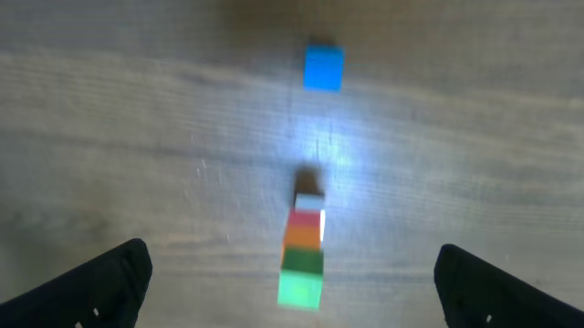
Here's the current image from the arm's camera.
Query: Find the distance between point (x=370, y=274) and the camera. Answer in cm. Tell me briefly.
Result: Point (x=370, y=274) sits 29.4 cm from the camera.
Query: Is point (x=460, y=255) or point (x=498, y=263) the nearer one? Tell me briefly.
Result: Between point (x=460, y=255) and point (x=498, y=263), the lens is nearest to point (x=460, y=255).
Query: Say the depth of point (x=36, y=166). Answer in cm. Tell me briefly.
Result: From where the picture was taken, point (x=36, y=166) is about 29.0 cm away.
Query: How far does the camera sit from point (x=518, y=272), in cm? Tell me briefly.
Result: In this image, the depth of point (x=518, y=272) is roughly 27.6 cm.
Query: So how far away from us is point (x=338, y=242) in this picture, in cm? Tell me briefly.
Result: Along the camera's viewing axis, point (x=338, y=242) is 28.5 cm out.
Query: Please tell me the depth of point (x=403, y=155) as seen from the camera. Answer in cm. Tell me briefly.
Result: Point (x=403, y=155) has a depth from the camera of 24.7 cm.
